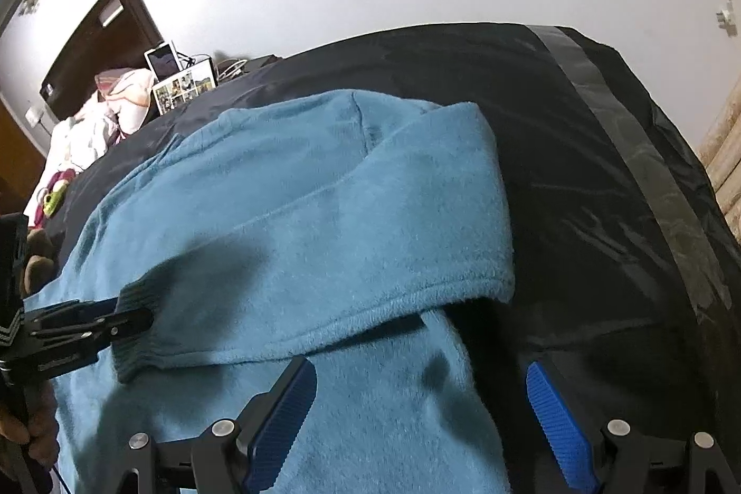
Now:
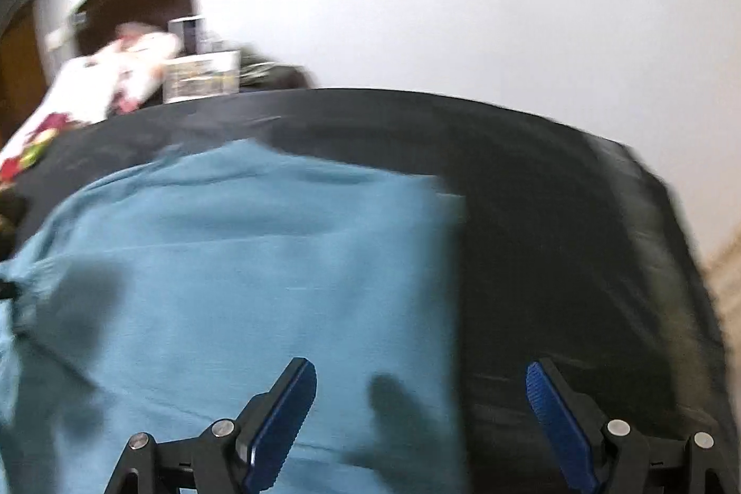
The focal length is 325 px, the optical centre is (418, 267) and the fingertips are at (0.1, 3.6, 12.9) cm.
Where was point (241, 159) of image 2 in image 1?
[231, 120]
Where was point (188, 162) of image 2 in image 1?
[189, 139]
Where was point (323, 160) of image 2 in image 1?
[293, 99]
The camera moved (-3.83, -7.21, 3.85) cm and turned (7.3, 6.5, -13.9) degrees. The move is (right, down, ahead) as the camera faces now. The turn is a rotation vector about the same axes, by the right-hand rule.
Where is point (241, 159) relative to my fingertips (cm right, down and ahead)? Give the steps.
In image 1: (231, 120)
Lens distortion: too large to triangulate
Estimated depth ≈ 22.6 cm
Right of the camera ≈ -14.4 cm
Down from the camera ≈ -8.8 cm
Offset = (right, down, depth) - fingertips = (-14.4, -8.8, 22.6) - (0.1, 3.6, 12.9) = (-14.5, -12.4, 9.7) cm
Is that point where the fingertips would close? no
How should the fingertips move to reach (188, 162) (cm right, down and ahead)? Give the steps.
In image 1: (189, 139)
Lens distortion: too large to triangulate
Estimated depth ≈ 22.2 cm
Right of the camera ≈ -20.3 cm
Down from the camera ≈ -9.2 cm
Offset = (right, down, depth) - fingertips = (-20.3, -9.2, 22.2) - (0.1, 3.6, 12.9) = (-20.4, -12.8, 9.3) cm
Is that point where the fingertips would close? no
